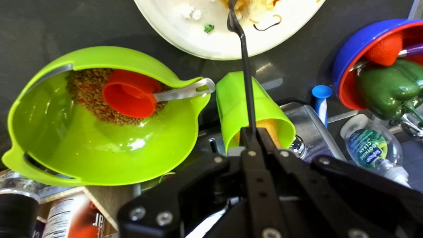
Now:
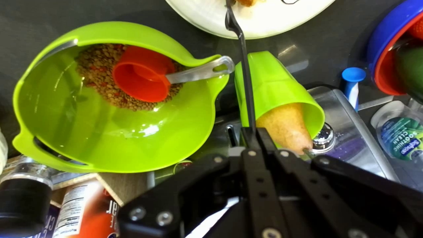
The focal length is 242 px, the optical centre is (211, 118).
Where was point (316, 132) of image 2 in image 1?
[288, 144]
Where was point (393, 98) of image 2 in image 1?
[358, 112]
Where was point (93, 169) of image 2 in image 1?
[80, 182]
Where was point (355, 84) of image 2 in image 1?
[324, 100]
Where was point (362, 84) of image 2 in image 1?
[330, 99]
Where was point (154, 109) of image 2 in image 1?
[141, 124]
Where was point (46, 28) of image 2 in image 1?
[39, 50]
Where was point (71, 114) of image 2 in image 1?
[61, 131]
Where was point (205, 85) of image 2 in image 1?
[188, 103]
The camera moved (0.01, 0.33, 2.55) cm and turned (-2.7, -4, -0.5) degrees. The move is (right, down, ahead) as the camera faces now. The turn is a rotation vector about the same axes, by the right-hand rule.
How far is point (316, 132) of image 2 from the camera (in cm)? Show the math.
In image 1: (288, 144)
Lens distortion: small
With the camera's turn undone = (288, 144) rotated by (2.7, 4, 0.5) degrees = (307, 134)
Parallax in x = 307 - 316 = -9 px, too small to triangulate
Depth by eye: about 26.4 cm
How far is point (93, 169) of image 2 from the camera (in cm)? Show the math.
In image 1: (80, 182)
Lens distortion: small
With the camera's turn undone = (80, 182) rotated by (2.7, 4, 0.5) degrees = (102, 167)
Parallax in x = 102 - 93 = 9 px, too small to triangulate
Depth by eye: about 29.6 cm
